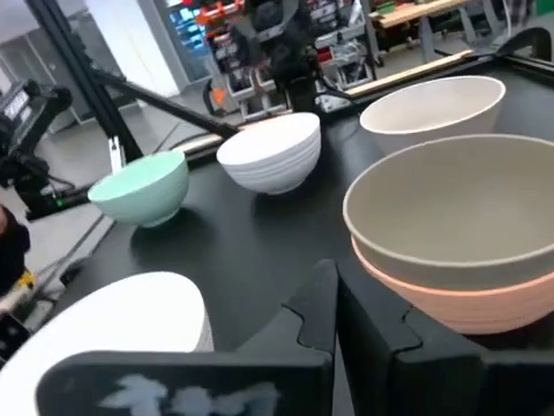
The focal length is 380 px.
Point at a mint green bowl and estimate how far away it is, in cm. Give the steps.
Position in the image: (137, 195)
Edges: (105, 213), (187, 172)
Size in pixels = sqrt((187 - 105)**2 + (213 - 172)**2) = 92 px
Actual size ~ 12.5 cm
Distance from the camera = focal length * actual size / size in pixels = 380 * 12.5 / 92 = 51.6 cm
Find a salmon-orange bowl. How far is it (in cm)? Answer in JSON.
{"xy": [481, 312], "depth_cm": 19.8}
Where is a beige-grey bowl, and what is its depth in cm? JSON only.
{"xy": [473, 209], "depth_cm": 29.3}
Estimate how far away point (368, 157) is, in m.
0.529
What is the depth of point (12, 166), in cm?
73.2
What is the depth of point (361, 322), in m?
0.075
